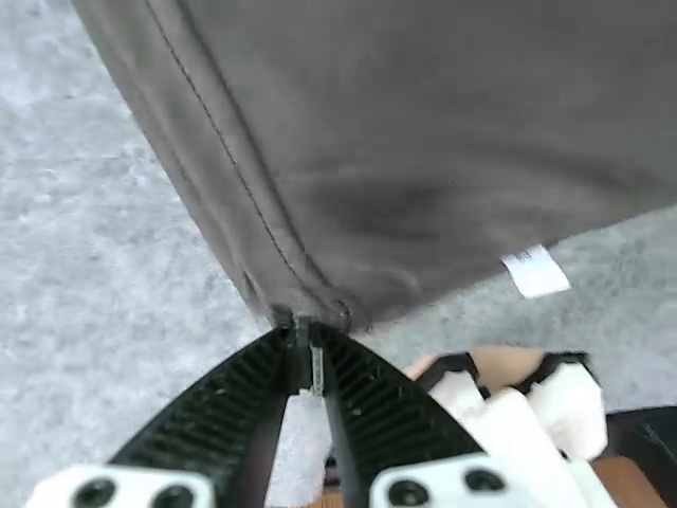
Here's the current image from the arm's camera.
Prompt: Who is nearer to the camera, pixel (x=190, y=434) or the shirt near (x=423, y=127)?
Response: Pixel (x=190, y=434)

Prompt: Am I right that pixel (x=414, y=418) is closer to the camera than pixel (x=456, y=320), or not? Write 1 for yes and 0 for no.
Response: 1

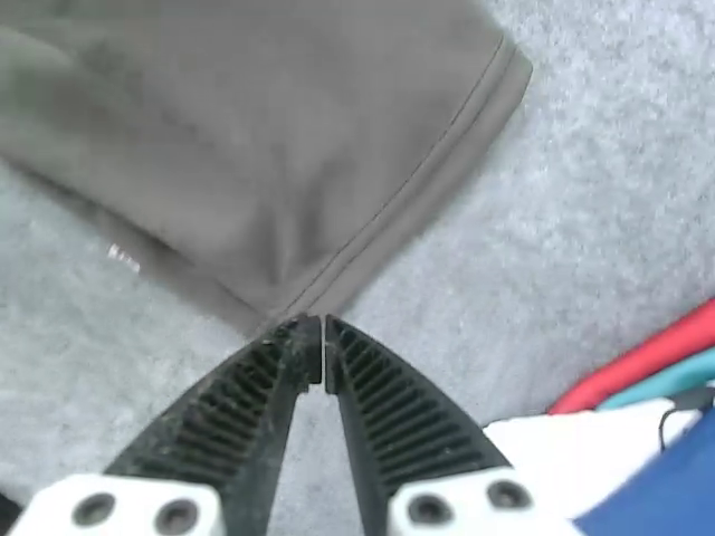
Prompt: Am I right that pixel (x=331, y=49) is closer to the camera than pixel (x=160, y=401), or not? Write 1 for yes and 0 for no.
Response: 1

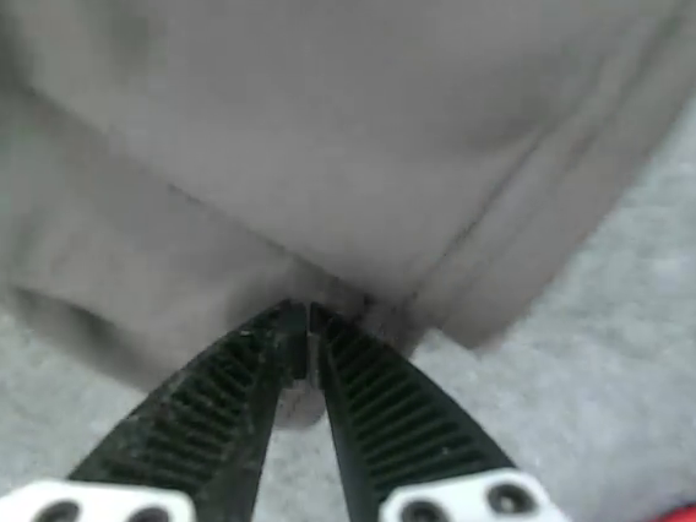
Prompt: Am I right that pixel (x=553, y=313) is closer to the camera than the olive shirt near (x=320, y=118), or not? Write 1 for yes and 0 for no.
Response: 0

